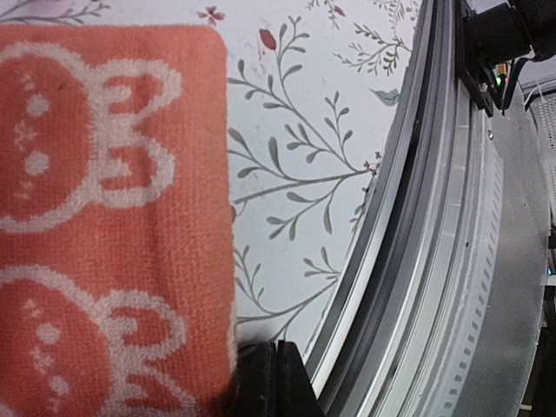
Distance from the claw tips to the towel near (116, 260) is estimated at 6.2 cm.
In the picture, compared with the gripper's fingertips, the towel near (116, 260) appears higher.
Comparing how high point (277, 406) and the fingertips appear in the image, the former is lower.
